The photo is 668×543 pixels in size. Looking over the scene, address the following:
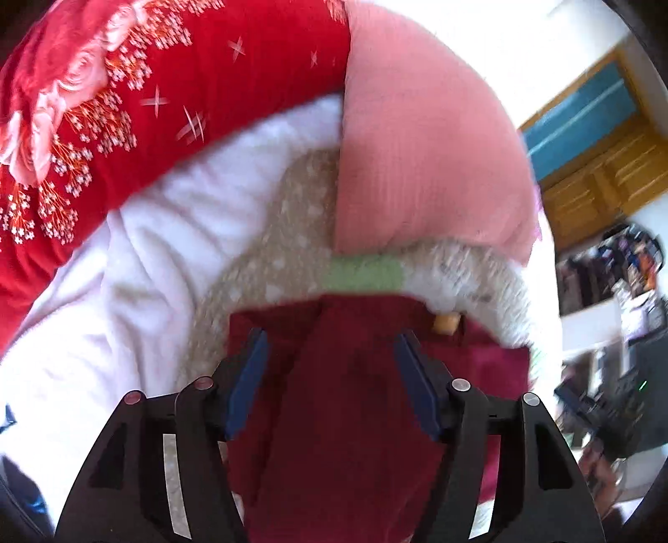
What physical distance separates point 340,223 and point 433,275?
127 mm

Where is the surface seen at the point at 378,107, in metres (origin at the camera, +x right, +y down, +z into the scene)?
(0.043, -0.147, 0.192)

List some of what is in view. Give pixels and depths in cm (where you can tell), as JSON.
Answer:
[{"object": "white sheet", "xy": [146, 251], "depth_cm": 16.3}, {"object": "wooden cabinet", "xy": [593, 184]}]

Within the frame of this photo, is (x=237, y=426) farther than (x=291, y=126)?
No

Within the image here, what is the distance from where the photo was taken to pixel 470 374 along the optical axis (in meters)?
0.220

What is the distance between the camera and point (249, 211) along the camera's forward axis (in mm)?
214

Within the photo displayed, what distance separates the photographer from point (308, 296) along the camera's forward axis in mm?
206

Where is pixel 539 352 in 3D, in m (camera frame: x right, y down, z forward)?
(0.382, 0.145, 0.337)

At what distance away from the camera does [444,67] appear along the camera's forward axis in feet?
0.588

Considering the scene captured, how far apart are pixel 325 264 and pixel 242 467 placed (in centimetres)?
17.2

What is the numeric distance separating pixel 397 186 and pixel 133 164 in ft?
0.655

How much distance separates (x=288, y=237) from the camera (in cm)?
21.3

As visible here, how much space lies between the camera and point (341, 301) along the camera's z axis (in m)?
0.206

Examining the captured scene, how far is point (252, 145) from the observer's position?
0.240 meters

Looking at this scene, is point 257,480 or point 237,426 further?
point 257,480

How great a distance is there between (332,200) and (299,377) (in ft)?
0.531

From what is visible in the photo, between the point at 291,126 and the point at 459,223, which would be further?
the point at 291,126

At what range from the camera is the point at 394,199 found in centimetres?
19.2
